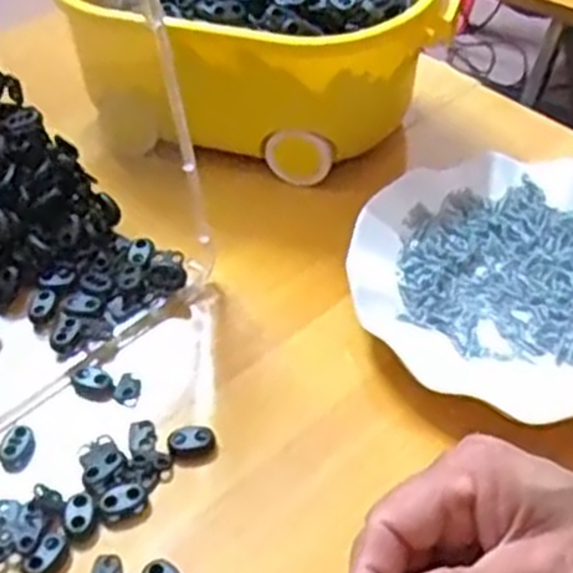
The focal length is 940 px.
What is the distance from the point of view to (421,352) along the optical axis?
46.0 cm

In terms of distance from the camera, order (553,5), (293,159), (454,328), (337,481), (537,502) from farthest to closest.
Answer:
1. (553,5)
2. (293,159)
3. (454,328)
4. (337,481)
5. (537,502)

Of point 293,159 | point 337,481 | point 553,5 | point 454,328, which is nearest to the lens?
point 337,481

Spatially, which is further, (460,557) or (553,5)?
(553,5)

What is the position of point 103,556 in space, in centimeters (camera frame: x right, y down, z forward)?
(-7.7, 11.4, 40.4)

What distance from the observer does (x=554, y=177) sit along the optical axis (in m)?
0.544

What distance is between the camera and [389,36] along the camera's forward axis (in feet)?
1.669

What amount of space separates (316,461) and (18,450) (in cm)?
13.8

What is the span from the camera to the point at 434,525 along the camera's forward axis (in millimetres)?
340

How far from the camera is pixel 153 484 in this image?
428 mm

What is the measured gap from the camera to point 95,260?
51.5 cm

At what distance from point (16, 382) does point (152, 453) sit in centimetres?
8.8

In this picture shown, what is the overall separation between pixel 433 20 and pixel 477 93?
13.8 centimetres

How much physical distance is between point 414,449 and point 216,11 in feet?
0.876

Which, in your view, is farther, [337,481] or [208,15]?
[208,15]

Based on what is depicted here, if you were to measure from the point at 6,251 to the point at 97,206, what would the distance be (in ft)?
0.182

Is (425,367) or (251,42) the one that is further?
(251,42)

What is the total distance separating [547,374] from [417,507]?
0.490ft

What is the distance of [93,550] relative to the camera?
1.334 feet

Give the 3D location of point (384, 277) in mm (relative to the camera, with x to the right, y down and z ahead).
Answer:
(52, -5, 495)

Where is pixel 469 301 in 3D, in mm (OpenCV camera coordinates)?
(96, 8, 497)

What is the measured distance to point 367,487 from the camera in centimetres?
42.4

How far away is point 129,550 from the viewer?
406mm
